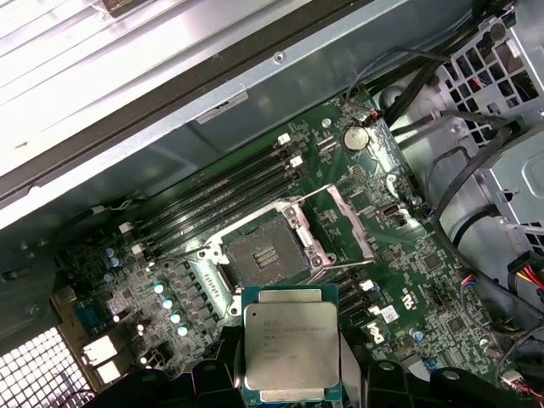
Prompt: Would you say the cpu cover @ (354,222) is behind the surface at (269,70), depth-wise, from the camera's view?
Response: yes

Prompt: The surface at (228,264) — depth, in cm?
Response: 28.7 cm

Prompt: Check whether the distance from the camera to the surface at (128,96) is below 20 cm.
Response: no

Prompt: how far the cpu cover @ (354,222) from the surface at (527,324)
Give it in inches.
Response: 6.7 in

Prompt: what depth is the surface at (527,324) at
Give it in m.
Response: 0.281 m

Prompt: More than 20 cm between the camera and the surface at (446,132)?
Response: yes

